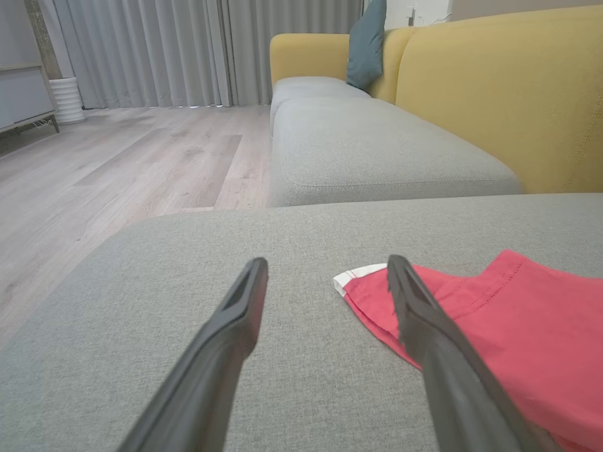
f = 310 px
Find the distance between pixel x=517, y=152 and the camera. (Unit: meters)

0.721 m

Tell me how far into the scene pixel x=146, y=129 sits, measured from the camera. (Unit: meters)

2.646 m

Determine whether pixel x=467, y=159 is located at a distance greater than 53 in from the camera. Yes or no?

no

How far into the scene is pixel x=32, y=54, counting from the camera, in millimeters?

2715 mm

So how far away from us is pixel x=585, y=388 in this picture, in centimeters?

14.7 cm

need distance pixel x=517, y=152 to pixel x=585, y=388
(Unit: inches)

29.2 in

